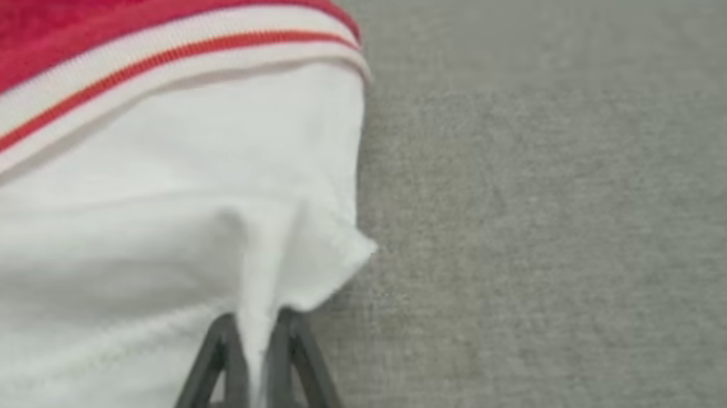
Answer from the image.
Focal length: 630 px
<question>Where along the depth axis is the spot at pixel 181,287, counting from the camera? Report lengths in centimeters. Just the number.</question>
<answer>11.0</answer>
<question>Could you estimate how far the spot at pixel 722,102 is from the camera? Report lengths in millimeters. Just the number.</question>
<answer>179</answer>
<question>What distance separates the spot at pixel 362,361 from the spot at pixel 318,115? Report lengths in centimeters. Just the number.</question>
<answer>5.3</answer>
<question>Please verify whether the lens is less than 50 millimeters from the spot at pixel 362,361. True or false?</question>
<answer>False.</answer>
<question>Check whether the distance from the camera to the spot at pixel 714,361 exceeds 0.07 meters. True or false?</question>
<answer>True.</answer>
